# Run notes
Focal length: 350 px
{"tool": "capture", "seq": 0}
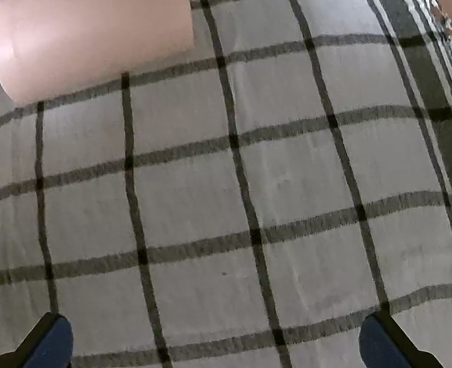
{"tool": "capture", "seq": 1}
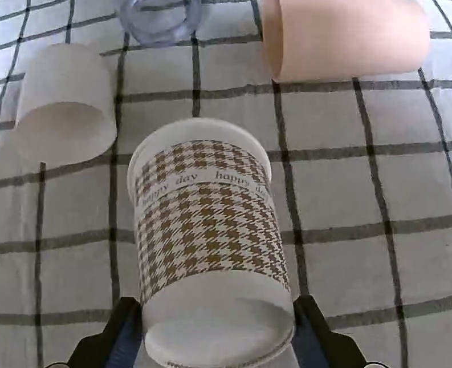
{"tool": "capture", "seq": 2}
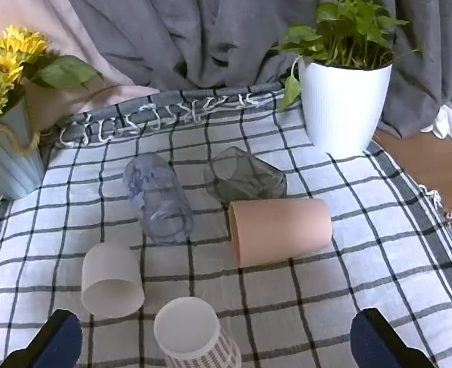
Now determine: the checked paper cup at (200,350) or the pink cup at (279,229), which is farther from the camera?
The pink cup
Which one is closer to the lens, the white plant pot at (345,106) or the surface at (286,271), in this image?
The surface at (286,271)
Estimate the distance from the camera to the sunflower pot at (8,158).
0.489m
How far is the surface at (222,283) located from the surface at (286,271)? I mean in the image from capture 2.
0.075m
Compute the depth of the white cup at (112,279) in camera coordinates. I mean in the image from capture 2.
0.329m
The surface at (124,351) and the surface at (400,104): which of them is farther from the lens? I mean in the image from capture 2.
The surface at (400,104)
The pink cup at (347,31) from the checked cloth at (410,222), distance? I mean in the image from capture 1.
0.125m
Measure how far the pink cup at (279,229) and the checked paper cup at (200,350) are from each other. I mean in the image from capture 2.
0.165m
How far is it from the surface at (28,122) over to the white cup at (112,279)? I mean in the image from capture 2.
0.333m
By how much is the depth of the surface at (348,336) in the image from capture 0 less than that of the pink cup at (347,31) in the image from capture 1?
0.026m
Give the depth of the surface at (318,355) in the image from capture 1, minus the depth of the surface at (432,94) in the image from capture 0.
-0.114m
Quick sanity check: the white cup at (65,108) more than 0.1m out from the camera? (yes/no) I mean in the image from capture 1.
Yes
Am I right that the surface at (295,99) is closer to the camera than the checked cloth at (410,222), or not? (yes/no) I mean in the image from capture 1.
No
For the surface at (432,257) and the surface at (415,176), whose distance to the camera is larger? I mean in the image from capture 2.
The surface at (415,176)
